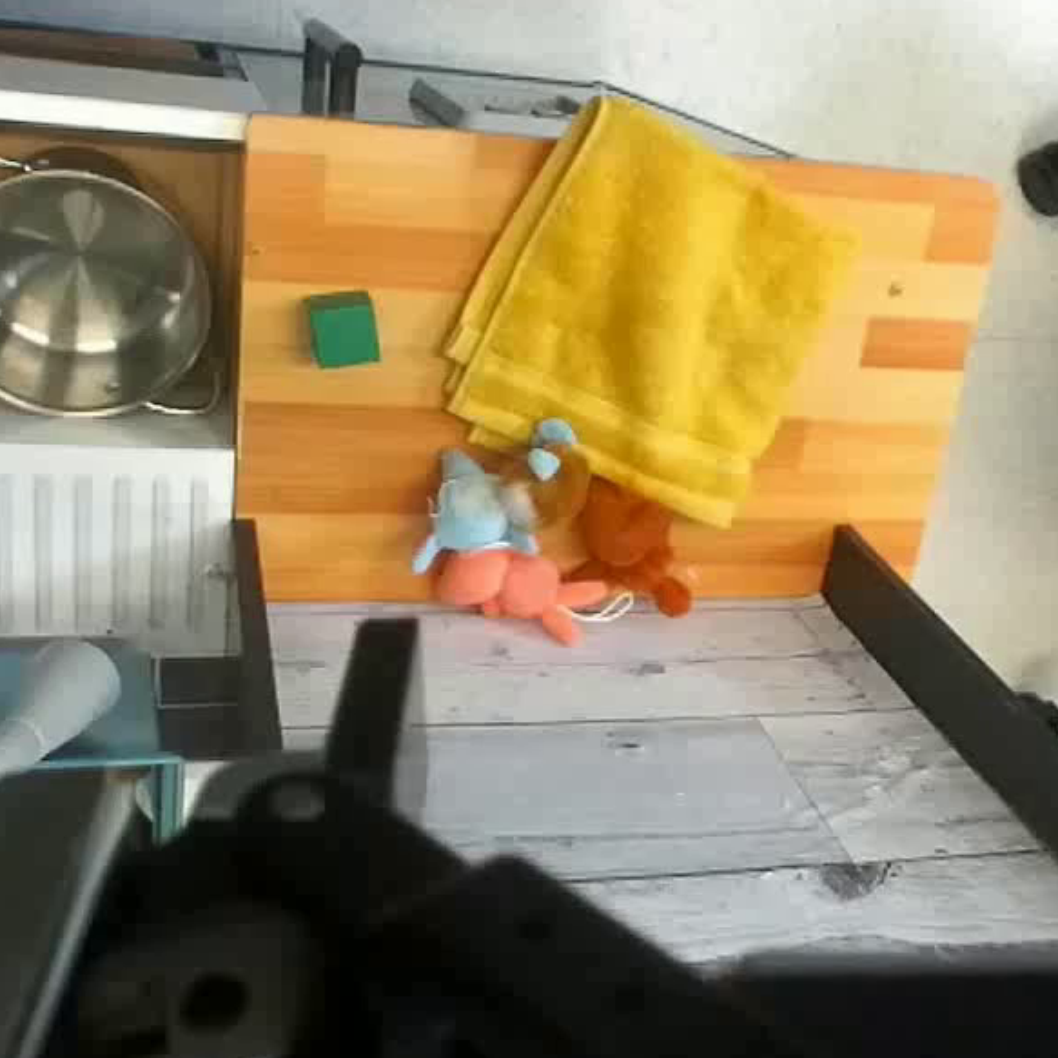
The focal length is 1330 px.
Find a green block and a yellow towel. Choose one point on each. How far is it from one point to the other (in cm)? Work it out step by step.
Green block: pixel (342, 320), depth: about 63.1 cm
Yellow towel: pixel (648, 302), depth: about 65.3 cm
Gap across the image: about 14.7 cm
Depth gap = 65.3 - 63.1 = 2.2 cm
Total distance = sqrt(gap across the image^2 + depth gap^2) = sqrt(14.7^2 + 2.2^2) = 14.9 cm
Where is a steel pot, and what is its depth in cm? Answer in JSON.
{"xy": [68, 278], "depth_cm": 65.8}
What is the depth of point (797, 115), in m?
1.243
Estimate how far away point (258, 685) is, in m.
0.593
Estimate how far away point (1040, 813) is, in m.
0.586
